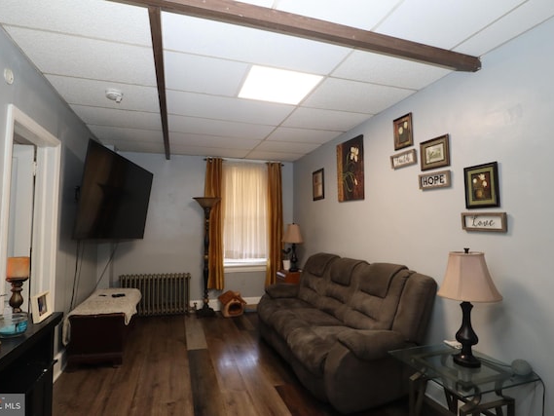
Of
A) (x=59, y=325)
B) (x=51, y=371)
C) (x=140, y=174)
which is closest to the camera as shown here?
(x=51, y=371)

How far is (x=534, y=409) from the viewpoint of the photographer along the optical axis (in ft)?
5.88

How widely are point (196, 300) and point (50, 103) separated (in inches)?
135

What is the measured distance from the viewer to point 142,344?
11.5 ft

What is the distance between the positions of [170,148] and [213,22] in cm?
302

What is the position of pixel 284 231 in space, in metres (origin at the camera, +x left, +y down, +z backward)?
(-0.13, 0.41, -5.39)

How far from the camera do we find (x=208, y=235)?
484 cm

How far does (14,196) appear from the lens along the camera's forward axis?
2522 millimetres

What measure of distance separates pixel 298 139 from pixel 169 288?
2953mm

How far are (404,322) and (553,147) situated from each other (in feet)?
4.86

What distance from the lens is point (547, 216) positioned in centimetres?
175

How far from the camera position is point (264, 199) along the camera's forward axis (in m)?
5.30

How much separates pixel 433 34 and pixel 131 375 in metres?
3.55

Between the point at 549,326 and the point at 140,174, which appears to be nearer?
the point at 549,326

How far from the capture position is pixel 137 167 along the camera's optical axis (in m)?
3.74

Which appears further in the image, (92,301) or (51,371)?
(92,301)

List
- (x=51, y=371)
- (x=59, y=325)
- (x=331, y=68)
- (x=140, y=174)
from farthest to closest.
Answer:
(x=140, y=174) > (x=59, y=325) > (x=331, y=68) > (x=51, y=371)

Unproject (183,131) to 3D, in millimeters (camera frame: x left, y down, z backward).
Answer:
(1128, -925, -3683)

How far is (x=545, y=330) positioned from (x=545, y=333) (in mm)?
16

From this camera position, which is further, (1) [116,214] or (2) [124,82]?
(1) [116,214]

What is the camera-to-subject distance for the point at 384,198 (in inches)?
122

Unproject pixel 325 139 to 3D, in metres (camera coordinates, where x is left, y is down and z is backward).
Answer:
(-0.64, -0.90, -4.11)

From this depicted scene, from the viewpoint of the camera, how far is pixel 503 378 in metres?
1.75
